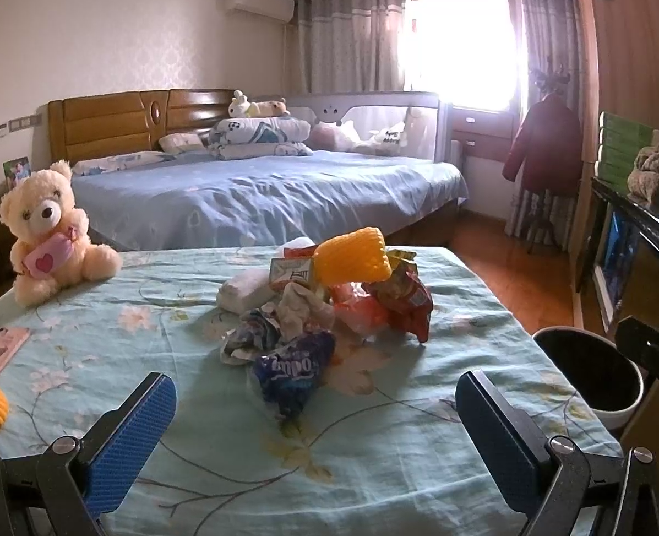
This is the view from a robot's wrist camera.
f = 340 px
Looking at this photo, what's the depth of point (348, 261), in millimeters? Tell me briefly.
The distance from the camera to point (348, 261) is 343 millimeters.

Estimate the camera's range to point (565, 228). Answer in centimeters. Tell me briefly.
Looking through the camera, point (565, 228) is about 212.6 centimeters away.

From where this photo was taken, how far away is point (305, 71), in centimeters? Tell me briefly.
Measured from the camera, point (305, 71) is 318.2 centimeters away.

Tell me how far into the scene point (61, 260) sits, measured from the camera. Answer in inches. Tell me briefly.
Looking through the camera, point (61, 260) is about 15.6 inches away.

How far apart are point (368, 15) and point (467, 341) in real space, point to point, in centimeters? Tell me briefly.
The distance from point (368, 15) to point (467, 341) is 333.0 centimeters.

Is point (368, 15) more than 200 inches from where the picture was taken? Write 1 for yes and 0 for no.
0

